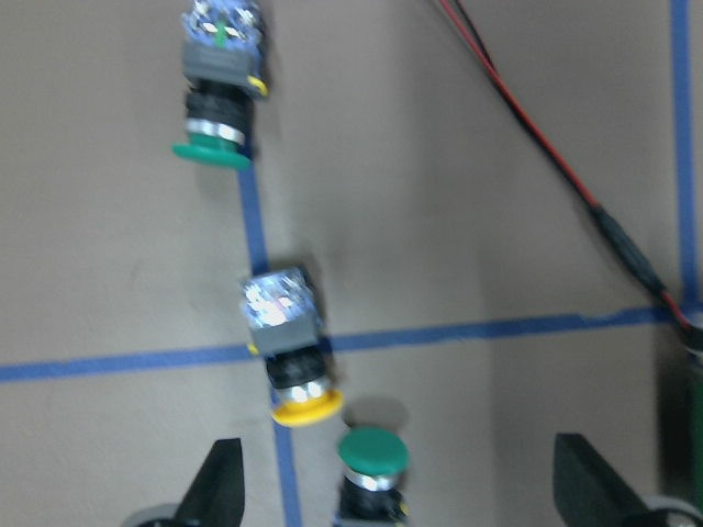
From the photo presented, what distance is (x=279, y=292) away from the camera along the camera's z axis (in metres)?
0.256

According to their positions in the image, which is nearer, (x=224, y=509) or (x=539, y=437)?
(x=224, y=509)

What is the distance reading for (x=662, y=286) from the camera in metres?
0.280

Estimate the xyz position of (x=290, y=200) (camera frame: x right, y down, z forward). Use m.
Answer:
(-0.035, -0.036, 0.279)

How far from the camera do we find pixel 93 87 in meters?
0.272

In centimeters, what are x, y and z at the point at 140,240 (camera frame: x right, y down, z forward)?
(-11.8, -1.4, 28.1)

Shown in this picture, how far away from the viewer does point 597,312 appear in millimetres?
288

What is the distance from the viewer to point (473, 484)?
30.0 centimetres

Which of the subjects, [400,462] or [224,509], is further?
[400,462]

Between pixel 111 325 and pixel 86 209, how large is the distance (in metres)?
0.066

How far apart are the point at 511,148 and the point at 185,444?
249mm

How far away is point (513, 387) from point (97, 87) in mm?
283

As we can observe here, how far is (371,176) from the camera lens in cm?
27.8

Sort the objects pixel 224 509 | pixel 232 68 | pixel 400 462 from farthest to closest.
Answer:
pixel 400 462 > pixel 232 68 > pixel 224 509

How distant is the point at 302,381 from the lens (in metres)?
0.259

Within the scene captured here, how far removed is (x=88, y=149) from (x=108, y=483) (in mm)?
191

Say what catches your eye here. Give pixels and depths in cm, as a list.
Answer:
- green-capped button [371,457]: 26.5 cm
- counter [99,220]: 28.0 cm

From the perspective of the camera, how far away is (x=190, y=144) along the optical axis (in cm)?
24.8
